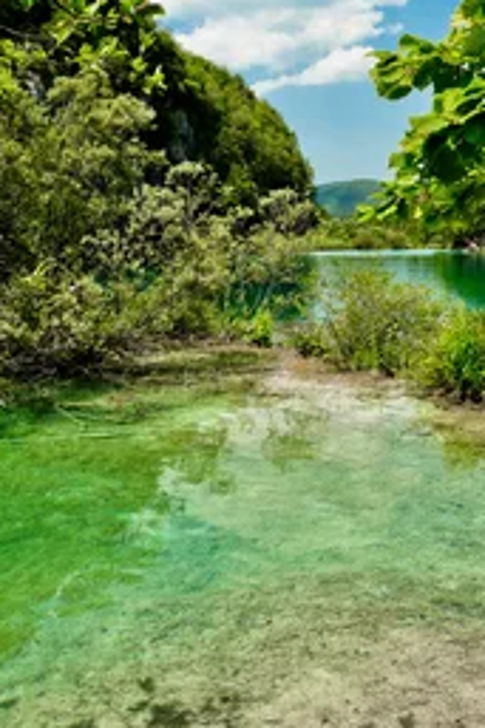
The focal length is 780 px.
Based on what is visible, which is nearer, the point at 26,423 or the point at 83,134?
the point at 26,423

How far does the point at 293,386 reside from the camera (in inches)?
821

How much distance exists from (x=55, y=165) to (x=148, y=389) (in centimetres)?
639

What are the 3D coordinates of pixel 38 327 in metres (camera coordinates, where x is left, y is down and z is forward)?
(4.98, -1.01, 19.37)

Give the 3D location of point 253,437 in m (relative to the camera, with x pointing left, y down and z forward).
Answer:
(-0.24, 1.35, 16.11)

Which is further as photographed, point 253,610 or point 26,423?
point 26,423

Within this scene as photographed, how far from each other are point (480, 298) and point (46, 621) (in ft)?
122

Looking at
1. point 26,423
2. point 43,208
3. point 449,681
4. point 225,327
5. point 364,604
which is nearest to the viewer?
point 449,681

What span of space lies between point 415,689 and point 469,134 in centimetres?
559

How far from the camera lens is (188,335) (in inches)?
1076

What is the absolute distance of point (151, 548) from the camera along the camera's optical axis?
1069 centimetres

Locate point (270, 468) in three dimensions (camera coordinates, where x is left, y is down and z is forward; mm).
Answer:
(-499, 1693, 14013)

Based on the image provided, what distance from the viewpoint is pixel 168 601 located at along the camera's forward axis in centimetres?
912

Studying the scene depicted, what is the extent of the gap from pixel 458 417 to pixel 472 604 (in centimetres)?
902

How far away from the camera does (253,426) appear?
17002 mm

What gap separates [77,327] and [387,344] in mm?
8507

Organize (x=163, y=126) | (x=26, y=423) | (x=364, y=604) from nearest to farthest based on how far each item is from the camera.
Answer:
(x=364, y=604) < (x=26, y=423) < (x=163, y=126)

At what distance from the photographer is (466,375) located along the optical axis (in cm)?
1872

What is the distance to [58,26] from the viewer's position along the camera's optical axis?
10.2ft

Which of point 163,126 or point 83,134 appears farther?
point 163,126

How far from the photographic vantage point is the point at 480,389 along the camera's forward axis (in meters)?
18.6

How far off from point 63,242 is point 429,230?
1909cm

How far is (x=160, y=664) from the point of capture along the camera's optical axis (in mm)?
7730
